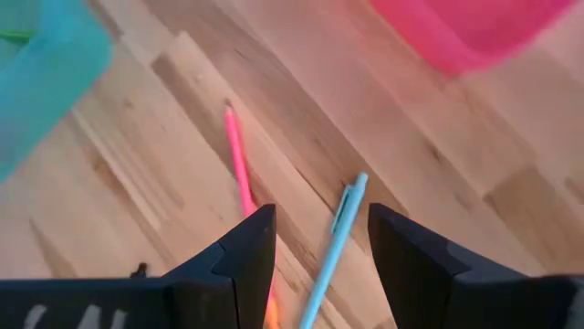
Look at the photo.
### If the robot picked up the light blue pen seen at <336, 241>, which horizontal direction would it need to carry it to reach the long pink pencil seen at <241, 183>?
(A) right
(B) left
B

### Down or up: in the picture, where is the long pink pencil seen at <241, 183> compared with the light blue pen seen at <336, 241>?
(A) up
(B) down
A

